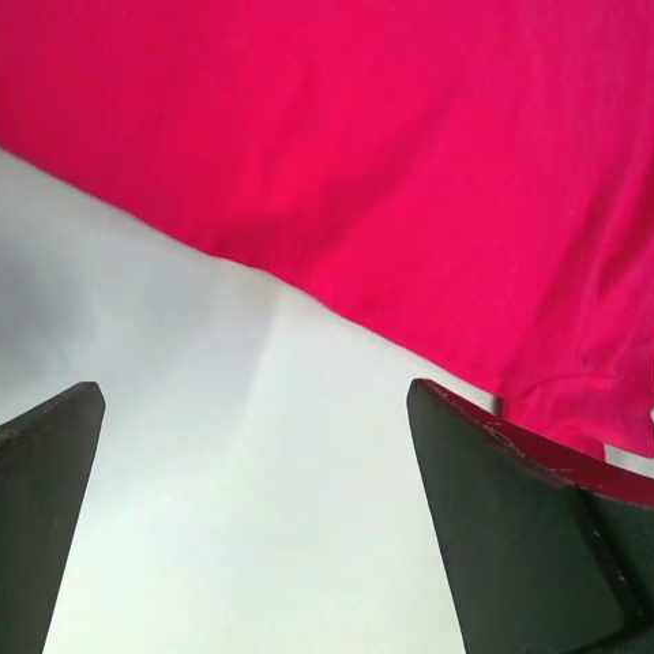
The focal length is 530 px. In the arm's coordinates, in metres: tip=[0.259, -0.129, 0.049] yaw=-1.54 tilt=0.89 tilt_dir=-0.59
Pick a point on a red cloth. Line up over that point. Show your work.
Red cloth: at (458, 169)
Where the gripper would land: (180, 363)
Offset right in the image ≈ 0.147 m
Offset up in the image ≈ 0.071 m
Image right, in the arm's axes = (cos(yaw), sin(yaw)) = (cos(-1.54), sin(-1.54)) = (0.031, -1.000)
Image up, in the arm's axes = (-sin(yaw), cos(yaw)) = (1.000, 0.031)
Move = offset right × image right + offset up × image up = 0.147 × (0.031, -1.000) + 0.071 × (1.000, 0.031) = (0.076, -0.145) m
Goal = tip + move = (0.259, -0.129) + (0.076, -0.145) = (0.335, -0.274) m
Distance to move = √(0.076² + (-0.145)²) = 0.164 m
Lined up to begin with (within 0.02 m)? 0.164 ≥ 0.02, so no
